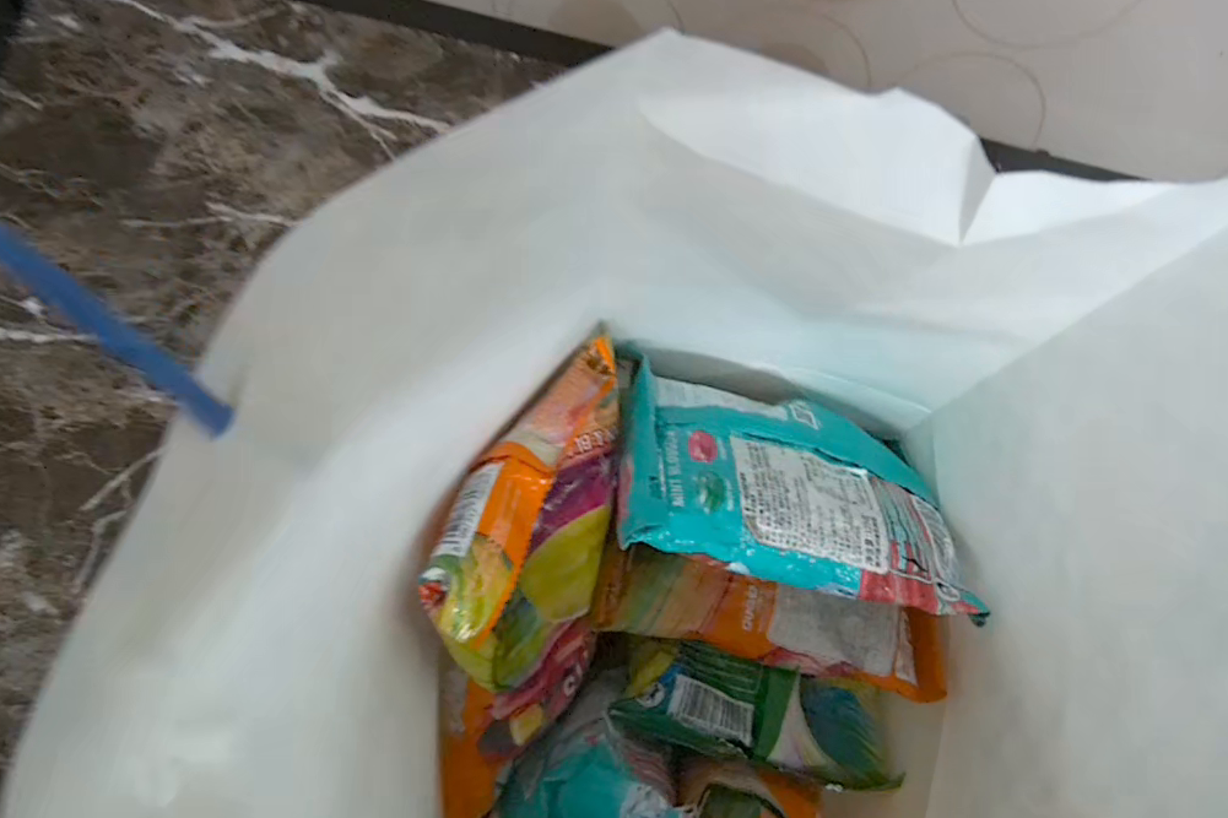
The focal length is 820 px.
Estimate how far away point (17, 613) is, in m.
0.353
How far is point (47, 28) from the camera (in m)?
0.409
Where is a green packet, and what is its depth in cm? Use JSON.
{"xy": [720, 704], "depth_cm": 32.8}
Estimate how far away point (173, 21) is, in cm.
42.1
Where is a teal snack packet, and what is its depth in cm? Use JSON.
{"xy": [769, 489], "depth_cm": 29.0}
